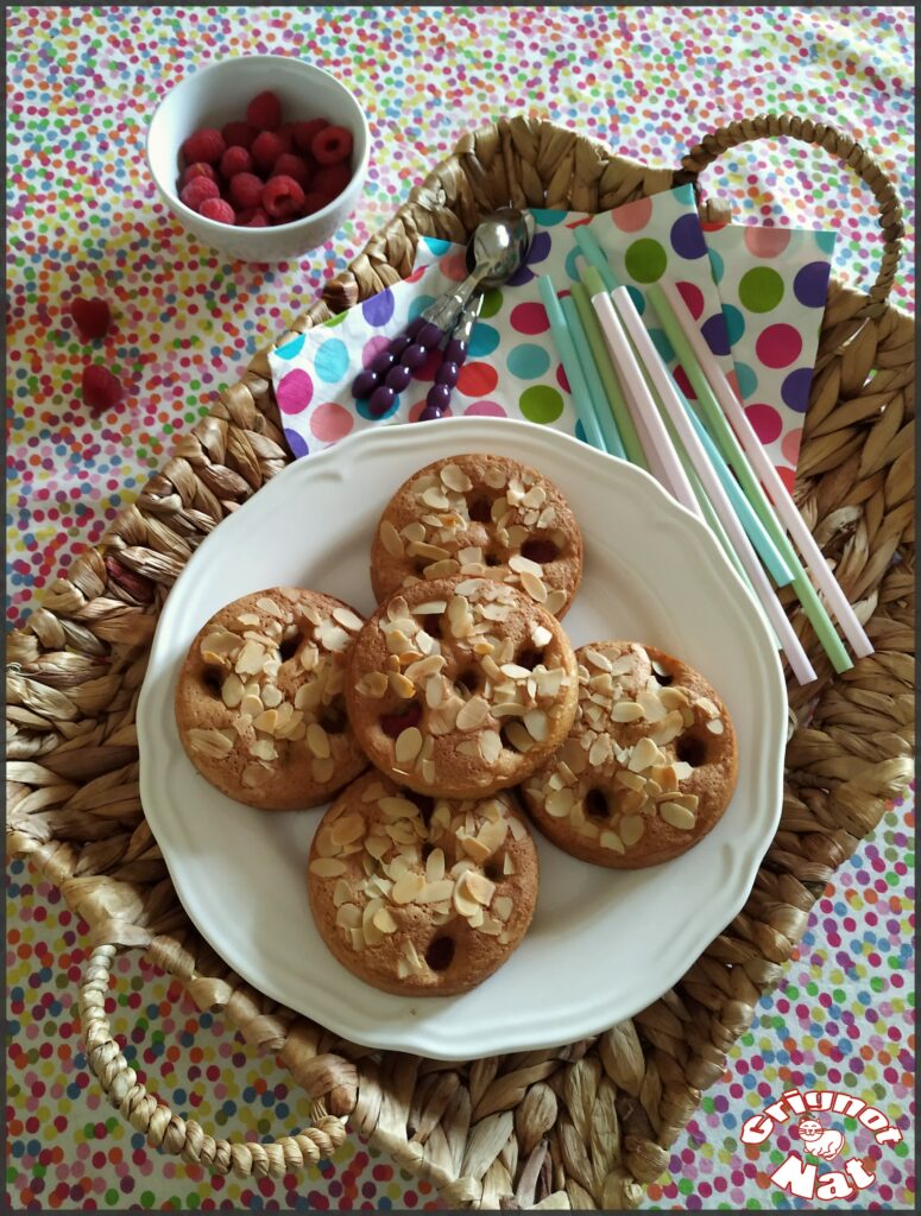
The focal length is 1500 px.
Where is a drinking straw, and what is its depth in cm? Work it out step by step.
Position in the image: (705, 476)
Endpoints: (613, 295), (811, 681)
Apparent size = √((811 − 613)² + (681 − 295)²) = 434 px
Physical size ≈ 19.6 cm
Distance = focal length × physical size / apparent size = 1500 × 19.6 / 434 = 67.7 cm
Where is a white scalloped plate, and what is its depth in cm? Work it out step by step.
Position in the image: (575, 900)
Endpoints: (254, 982), (687, 515)
Apparent size = √((687 − 254)² + (982 − 515)²) = 637 px
Physical size ≈ 26.2 cm
Distance = focal length × physical size / apparent size = 1500 × 26.2 / 637 = 61.7 cm
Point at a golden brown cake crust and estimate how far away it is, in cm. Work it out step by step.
Position in the image: (460, 688)
Endpoints: (348, 707), (574, 667)
Apparent size = √((574 − 348)² + (707 − 667)²) = 230 px
Physical size ≈ 9.1 cm
Distance = focal length × physical size / apparent size = 1500 × 9.1 / 230 = 59.3 cm
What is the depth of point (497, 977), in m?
0.599
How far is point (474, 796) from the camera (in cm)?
59.2
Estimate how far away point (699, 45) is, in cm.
82.0
